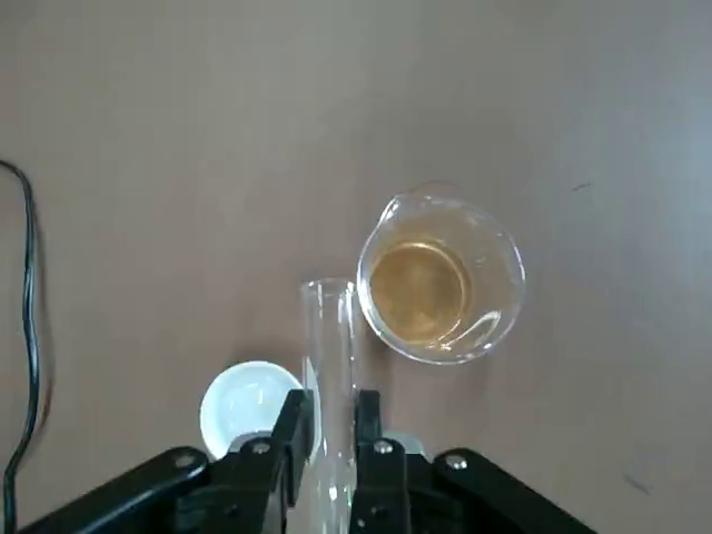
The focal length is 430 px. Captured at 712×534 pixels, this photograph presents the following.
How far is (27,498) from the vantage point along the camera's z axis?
0.275m

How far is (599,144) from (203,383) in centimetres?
32.7

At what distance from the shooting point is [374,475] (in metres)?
0.096

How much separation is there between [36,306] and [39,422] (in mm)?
76

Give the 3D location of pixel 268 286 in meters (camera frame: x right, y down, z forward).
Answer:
(-0.061, 0.009, 0.295)

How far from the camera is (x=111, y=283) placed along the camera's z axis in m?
0.293

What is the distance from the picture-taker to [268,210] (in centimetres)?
30.1

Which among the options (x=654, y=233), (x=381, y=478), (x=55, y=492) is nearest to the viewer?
(x=381, y=478)

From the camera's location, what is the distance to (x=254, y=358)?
28.9 cm

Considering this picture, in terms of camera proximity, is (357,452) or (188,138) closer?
(357,452)

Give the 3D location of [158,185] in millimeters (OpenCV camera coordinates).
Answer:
(-140, -62, 301)

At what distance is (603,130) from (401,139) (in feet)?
0.491

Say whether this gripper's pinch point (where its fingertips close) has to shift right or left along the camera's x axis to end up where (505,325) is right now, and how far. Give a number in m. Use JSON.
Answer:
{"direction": "right", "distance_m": 0.076}

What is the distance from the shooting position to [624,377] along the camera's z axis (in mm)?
294

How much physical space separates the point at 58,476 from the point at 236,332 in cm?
14.6

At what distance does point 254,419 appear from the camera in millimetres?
264

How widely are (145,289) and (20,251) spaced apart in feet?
0.296

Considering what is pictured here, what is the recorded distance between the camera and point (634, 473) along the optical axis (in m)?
0.287

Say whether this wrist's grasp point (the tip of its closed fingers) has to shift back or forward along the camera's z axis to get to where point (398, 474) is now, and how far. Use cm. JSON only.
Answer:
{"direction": "back", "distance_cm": 5.9}

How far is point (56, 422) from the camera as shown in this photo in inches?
11.07

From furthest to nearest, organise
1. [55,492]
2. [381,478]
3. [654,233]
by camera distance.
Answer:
[654,233] → [55,492] → [381,478]

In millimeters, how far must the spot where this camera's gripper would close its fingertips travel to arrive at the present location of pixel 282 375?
117

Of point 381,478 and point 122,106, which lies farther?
point 122,106

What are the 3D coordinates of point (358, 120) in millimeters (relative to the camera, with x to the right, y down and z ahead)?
(1, -110, 310)

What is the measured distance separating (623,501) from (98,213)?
40.7cm

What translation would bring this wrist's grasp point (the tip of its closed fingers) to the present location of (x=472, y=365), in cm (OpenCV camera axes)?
(8.6, 1.2, 13.5)
